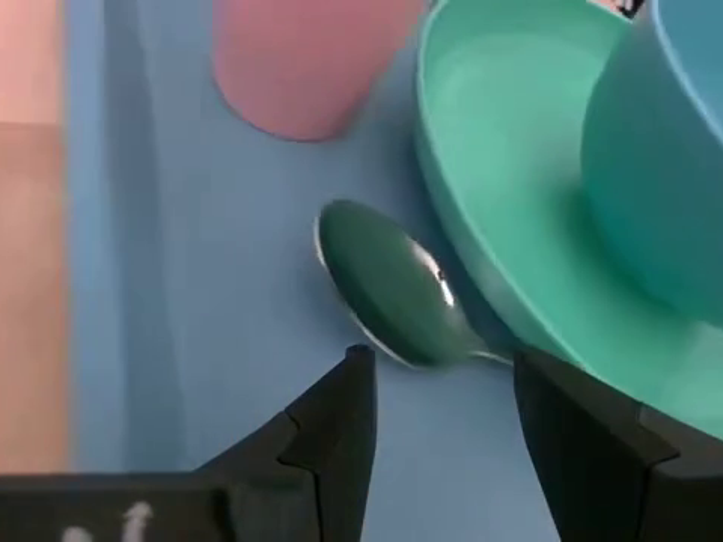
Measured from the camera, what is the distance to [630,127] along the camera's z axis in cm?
16.7

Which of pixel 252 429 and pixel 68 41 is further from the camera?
pixel 68 41

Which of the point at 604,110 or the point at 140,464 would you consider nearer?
the point at 140,464

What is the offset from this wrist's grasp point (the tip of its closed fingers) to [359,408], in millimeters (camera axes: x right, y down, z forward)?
(-19, 3, -27)

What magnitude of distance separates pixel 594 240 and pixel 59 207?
201mm

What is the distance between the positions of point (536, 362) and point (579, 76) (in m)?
0.227

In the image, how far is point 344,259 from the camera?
14.0 cm

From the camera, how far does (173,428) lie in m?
0.121

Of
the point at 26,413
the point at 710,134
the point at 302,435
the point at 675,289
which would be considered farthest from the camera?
the point at 675,289

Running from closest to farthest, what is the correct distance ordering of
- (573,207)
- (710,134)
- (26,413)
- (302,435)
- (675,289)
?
(302,435) < (26,413) < (710,134) < (675,289) < (573,207)

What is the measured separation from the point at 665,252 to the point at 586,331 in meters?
0.041

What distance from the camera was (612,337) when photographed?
18.7 cm

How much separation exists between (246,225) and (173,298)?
0.033 m

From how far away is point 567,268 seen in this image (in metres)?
0.196

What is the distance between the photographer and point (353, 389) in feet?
0.274

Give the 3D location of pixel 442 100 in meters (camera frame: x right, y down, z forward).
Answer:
(0.035, -0.073, 0.208)

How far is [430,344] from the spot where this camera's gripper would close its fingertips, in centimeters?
3.1

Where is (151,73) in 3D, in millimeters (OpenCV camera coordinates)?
(-72, -68, 173)

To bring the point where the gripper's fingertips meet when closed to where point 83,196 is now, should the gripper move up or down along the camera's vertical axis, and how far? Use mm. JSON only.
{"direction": "up", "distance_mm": 41}

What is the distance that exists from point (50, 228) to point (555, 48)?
248 mm

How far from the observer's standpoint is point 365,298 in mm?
138

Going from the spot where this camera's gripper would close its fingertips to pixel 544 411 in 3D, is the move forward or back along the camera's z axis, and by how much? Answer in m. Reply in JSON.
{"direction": "back", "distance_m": 0.022}

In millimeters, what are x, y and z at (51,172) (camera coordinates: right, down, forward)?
(-86, -27, 142)

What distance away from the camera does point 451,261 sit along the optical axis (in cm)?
17.9

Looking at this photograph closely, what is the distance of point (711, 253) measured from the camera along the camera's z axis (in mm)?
152
